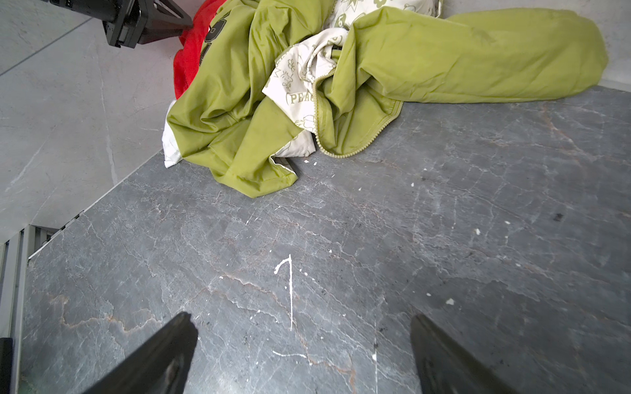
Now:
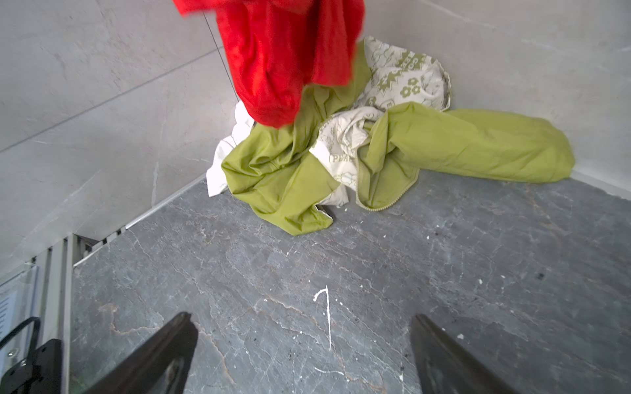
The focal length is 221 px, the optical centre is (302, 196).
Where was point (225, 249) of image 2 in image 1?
[179, 224]
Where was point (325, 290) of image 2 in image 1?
[288, 259]
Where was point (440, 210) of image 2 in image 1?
[428, 150]
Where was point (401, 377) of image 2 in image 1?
[375, 357]
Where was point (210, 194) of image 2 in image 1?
[167, 165]
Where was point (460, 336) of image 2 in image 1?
[450, 301]
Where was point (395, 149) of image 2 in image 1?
[370, 79]
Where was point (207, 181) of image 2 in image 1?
[164, 150]
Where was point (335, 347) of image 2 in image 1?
[297, 326]
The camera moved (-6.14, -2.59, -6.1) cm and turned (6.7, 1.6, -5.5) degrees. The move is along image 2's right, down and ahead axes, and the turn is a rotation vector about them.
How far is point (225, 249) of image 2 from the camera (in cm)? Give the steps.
In image 1: (179, 224)
Lens distortion: small
With the camera's turn undone = (179, 224) rotated by (-6.7, -1.6, 5.5) degrees = (165, 239)
Shift in x = 165 - 225 = -60 px
Pixels from centre = 165 - 302 = -137 px
Depth = (focal length * move right - pixels from centre * move ahead) / shift = (221 * (-6.14) - (-137) * (-6.1)) / (-60) = (-1356.94 - 835.7) / (-60) = -2192.64 / (-60) = 36.5 cm
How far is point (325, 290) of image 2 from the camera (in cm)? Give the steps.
In image 1: (288, 259)
Lens distortion: small
With the camera's turn undone = (288, 259) rotated by (-6.7, -1.6, 5.5) degrees = (274, 286)
Shift in x = 274 - 325 = -51 px
Pixels from centre = 274 - 302 = -28 px
Depth = (focal length * move right - pixels from centre * move ahead) / shift = (221 * (-6.14) - (-28) * (-6.1)) / (-51) = (-1356.94 - 170.8) / (-51) = -1527.74 / (-51) = 30.0 cm
